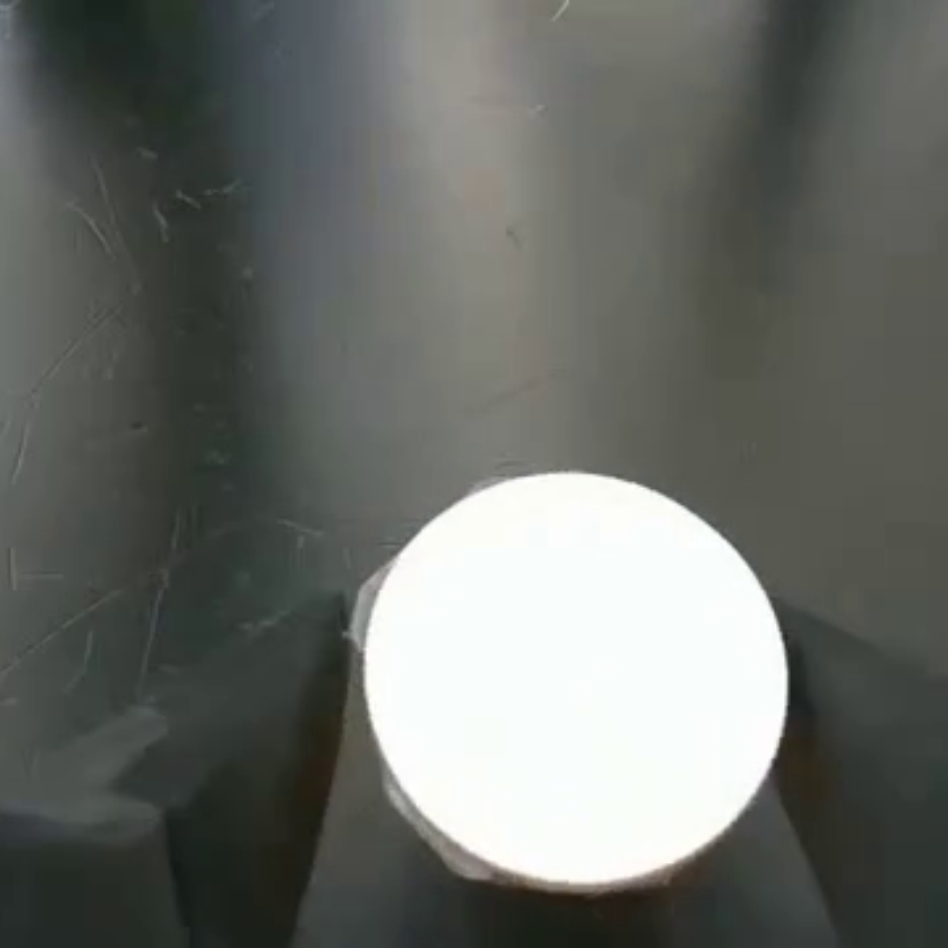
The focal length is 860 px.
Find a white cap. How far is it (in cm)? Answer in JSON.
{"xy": [578, 649], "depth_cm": 8.9}
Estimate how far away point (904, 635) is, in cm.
15.5
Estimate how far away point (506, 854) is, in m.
0.080
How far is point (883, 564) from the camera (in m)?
0.161
